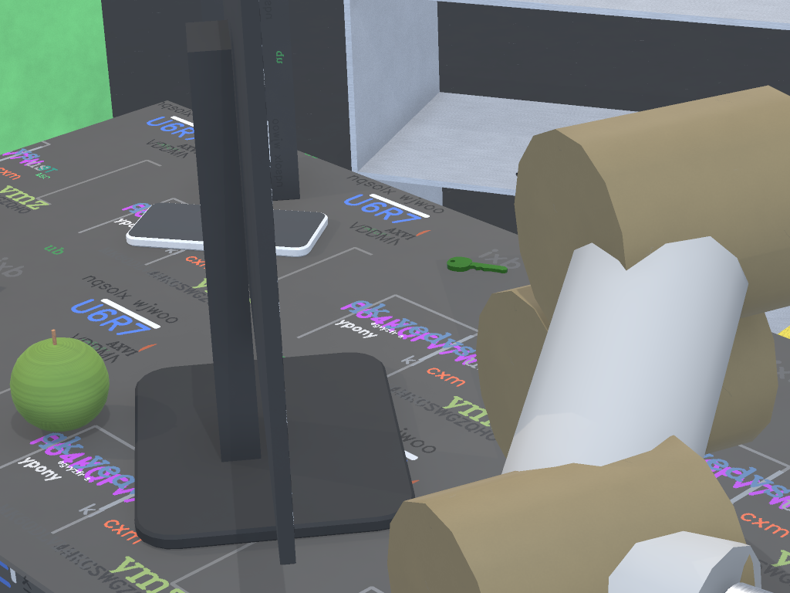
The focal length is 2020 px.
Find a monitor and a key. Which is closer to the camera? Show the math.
Monitor: pixel (326, 394), depth: about 134.5 cm
Key: pixel (468, 264), depth: about 153.6 cm
Compare the depths: 134.5 < 153.6
Answer: monitor
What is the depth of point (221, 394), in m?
1.248
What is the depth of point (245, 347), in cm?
123.6
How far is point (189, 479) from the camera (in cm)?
125.1
